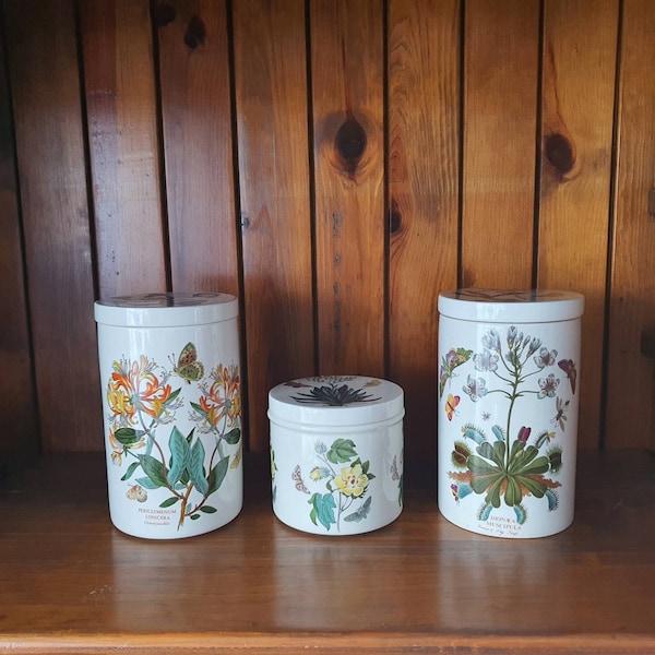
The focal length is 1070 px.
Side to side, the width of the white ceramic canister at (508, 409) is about 0.10 m.
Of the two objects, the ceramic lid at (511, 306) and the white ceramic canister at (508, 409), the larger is the white ceramic canister.
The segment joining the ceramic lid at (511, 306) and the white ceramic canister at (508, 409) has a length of 0.08 m.
